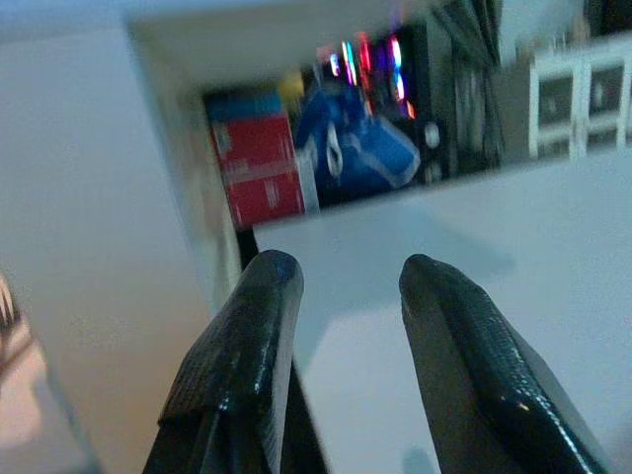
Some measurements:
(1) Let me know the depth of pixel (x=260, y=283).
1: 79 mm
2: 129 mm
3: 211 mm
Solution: 1: 79 mm
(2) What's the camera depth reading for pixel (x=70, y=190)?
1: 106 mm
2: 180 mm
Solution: 2: 180 mm
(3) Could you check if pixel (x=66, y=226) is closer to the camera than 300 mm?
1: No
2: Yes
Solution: 2: Yes
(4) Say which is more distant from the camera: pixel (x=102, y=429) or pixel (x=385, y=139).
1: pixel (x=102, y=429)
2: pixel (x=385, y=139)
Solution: 2: pixel (x=385, y=139)
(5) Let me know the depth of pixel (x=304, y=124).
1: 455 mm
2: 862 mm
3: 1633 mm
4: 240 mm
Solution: 2: 862 mm
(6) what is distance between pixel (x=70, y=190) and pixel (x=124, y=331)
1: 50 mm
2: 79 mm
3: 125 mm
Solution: 2: 79 mm
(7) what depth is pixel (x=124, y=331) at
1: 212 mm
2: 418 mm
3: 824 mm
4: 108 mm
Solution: 1: 212 mm
